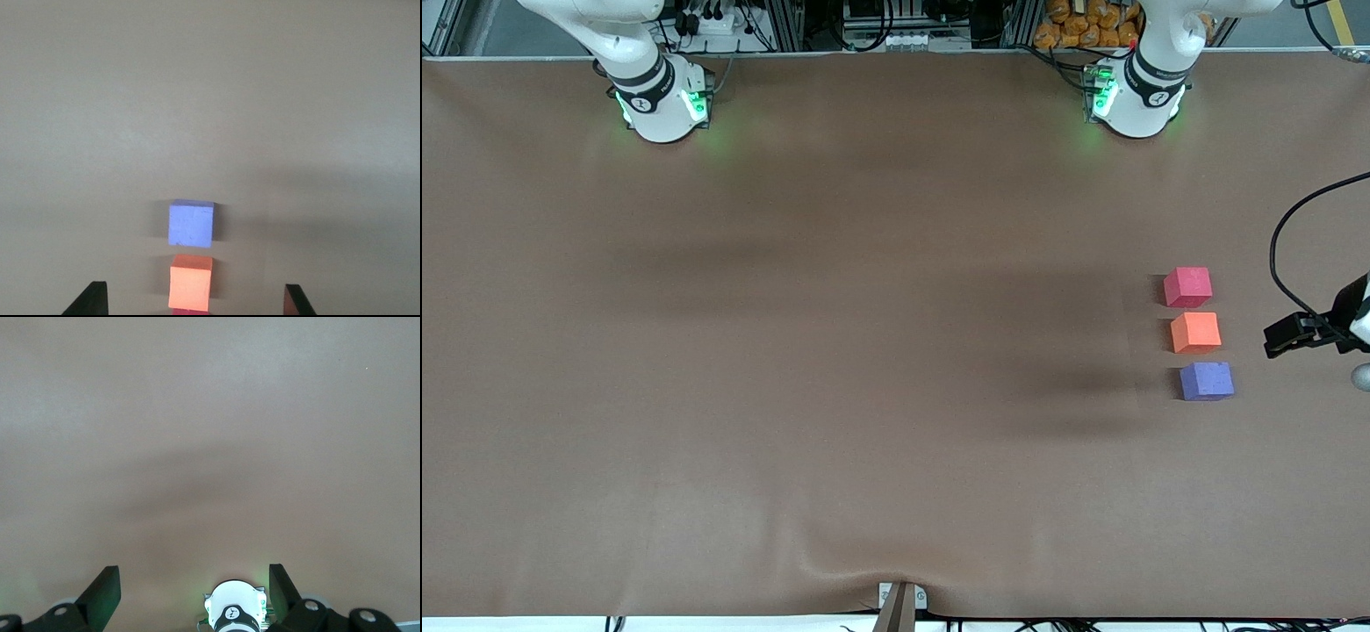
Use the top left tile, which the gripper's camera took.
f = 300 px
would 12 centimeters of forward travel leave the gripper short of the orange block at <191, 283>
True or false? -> true
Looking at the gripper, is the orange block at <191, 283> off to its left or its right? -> left
